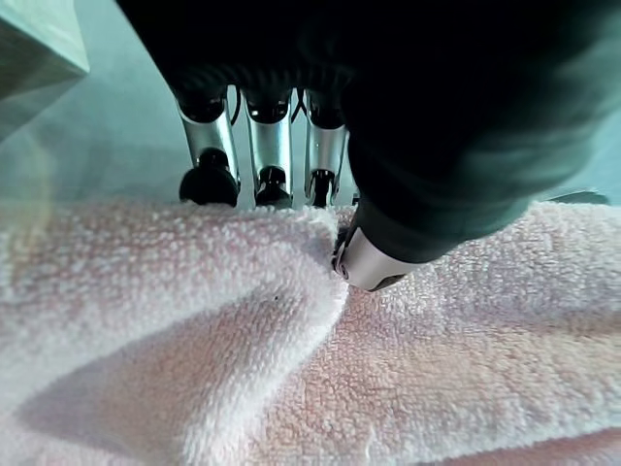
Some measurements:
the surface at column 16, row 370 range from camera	4.4 in
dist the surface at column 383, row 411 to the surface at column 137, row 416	3.6 in
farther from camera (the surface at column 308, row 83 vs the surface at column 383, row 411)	the surface at column 383, row 411
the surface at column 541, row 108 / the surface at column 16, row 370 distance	6.7 in
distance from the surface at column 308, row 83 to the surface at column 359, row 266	1.9 in
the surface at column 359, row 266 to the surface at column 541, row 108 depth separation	1.7 in
